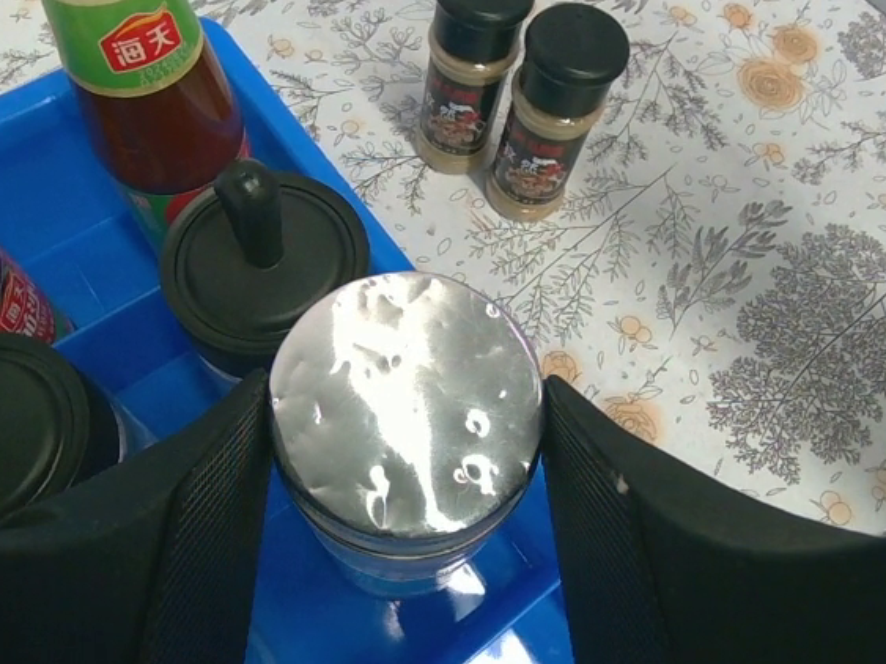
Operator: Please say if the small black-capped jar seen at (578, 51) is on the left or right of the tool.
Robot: right
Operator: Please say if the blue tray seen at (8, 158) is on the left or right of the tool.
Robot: left
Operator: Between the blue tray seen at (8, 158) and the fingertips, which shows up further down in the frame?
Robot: the fingertips
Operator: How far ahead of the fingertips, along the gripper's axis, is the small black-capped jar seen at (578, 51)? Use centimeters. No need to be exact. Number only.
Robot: 16
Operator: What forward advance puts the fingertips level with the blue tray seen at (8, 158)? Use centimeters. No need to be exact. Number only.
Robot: 13
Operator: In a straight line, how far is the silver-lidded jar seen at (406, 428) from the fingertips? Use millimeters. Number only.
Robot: 27
